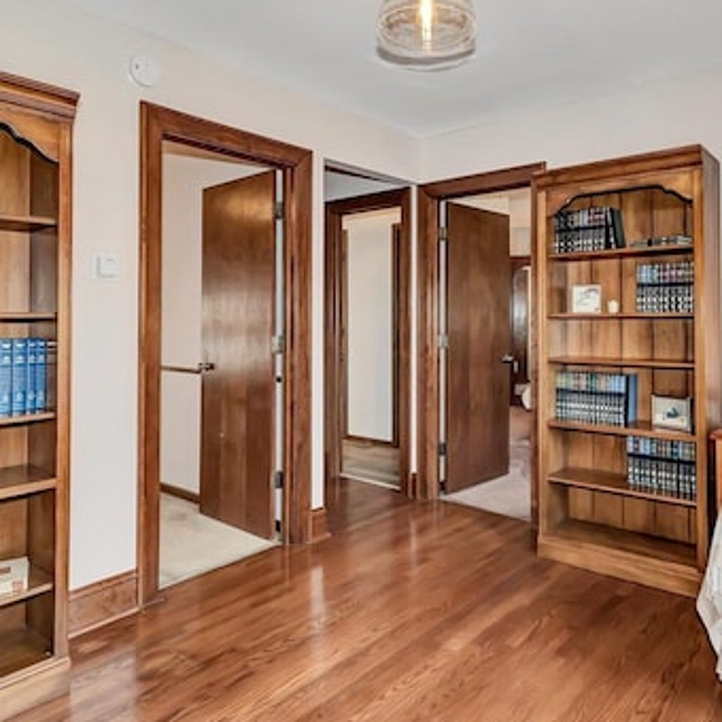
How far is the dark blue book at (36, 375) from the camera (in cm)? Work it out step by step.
Edges: (38, 338), (37, 412)
Real size ≈ 25.6 cm
Size in pixels = √((38 − 37)² + (412 − 338)²) = 74 px
Focal length ≈ 650 px
Depth = focal length × real size / size in pixels = 650 × 25.6 / 74 = 224.9 cm
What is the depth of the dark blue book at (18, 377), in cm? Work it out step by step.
Edges: (19, 338), (19, 415)
Real size ≈ 26.2 cm
Size in pixels = 415 − 338 = 77 px
Depth = focal length × real size / size in pixels = 650 × 26.2 / 77 = 221.2 cm
